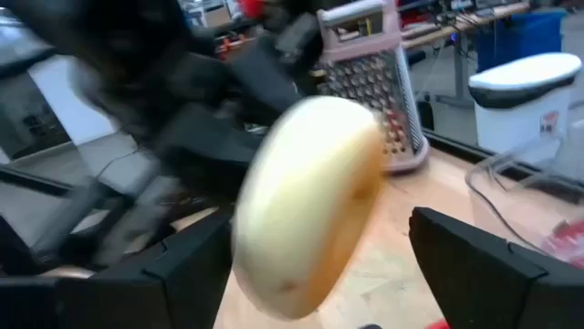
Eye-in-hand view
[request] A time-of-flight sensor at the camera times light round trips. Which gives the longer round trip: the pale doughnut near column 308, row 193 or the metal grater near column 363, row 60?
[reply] The metal grater
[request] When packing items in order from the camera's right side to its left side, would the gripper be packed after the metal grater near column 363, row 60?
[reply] Yes
